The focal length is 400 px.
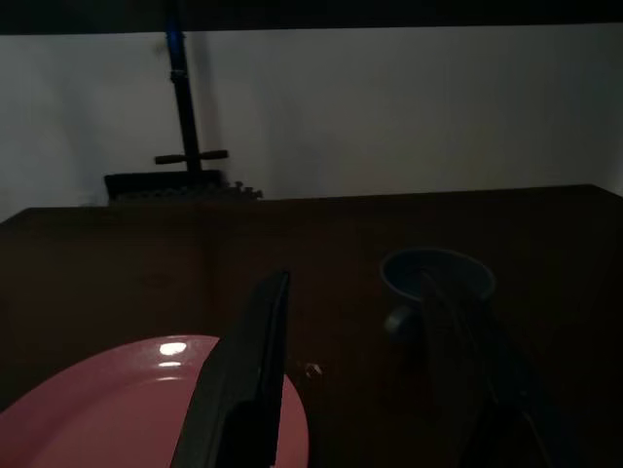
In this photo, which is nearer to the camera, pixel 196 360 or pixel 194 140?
pixel 196 360

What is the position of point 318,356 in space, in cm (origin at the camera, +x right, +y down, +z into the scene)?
(0.2, 10.3, 30.5)

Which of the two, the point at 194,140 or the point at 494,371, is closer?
the point at 494,371

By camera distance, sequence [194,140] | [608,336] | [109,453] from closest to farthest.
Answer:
1. [109,453]
2. [608,336]
3. [194,140]

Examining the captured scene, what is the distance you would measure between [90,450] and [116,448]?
1.5 cm

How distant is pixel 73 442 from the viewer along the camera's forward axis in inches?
9.19

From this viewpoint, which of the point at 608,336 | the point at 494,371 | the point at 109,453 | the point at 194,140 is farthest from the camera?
the point at 194,140

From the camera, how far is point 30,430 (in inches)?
9.19

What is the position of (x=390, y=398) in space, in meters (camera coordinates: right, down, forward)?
(0.051, 0.118, 0.265)

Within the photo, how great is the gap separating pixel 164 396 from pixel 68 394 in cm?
6.3

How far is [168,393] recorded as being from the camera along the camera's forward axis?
0.881ft

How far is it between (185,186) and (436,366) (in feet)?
4.463

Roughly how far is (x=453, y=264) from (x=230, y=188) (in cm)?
104.9

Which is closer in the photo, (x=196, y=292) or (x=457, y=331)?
(x=457, y=331)

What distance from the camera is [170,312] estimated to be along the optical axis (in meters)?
0.370

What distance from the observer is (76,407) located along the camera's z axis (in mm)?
252

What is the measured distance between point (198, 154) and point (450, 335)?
127.6cm

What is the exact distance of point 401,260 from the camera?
35.1 centimetres

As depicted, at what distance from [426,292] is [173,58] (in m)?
1.252

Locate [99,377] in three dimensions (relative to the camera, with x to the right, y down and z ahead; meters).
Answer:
(-0.154, 0.108, 0.271)

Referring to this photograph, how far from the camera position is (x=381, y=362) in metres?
0.298

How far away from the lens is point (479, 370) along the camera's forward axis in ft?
0.226

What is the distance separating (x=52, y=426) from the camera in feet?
0.782
